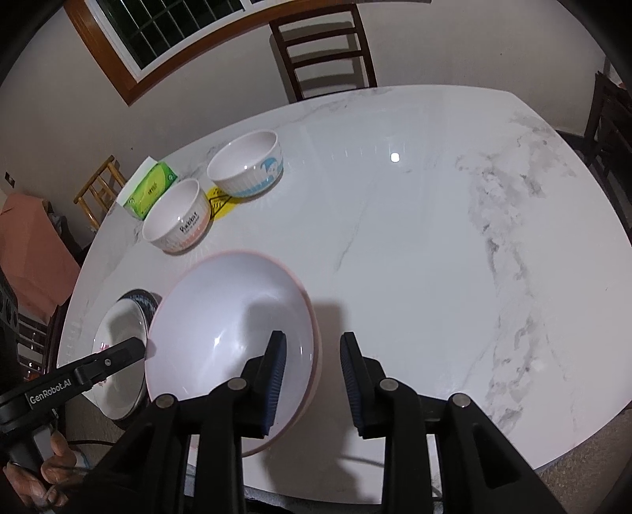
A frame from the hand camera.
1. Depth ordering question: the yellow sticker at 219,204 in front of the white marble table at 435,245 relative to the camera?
no
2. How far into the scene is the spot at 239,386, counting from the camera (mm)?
75 mm, roughly.
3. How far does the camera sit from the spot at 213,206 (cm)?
I'd estimate 36.3 cm.
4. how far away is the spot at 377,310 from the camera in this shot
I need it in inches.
8.3 in, roughly.
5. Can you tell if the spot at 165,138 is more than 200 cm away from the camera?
no
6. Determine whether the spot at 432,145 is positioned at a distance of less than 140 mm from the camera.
no
